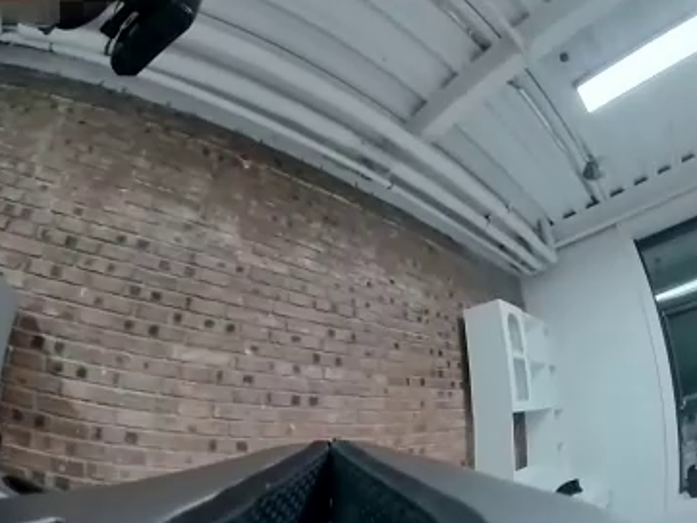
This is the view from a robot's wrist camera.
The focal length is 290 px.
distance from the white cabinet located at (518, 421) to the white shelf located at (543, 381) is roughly 36.6 centimeters
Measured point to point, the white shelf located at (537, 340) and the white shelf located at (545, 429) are 66.3 centimeters apart.
